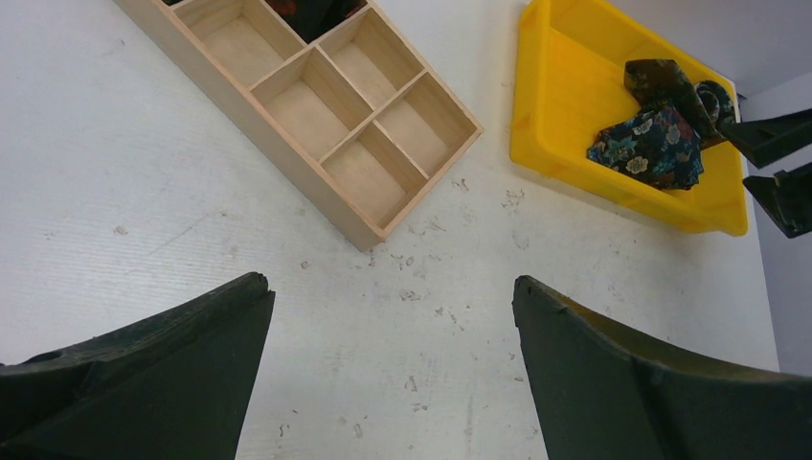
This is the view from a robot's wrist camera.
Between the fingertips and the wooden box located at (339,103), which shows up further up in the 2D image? the wooden box located at (339,103)
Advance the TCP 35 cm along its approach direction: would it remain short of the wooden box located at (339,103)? no
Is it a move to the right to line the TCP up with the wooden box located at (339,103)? no
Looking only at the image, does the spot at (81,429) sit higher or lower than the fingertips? lower
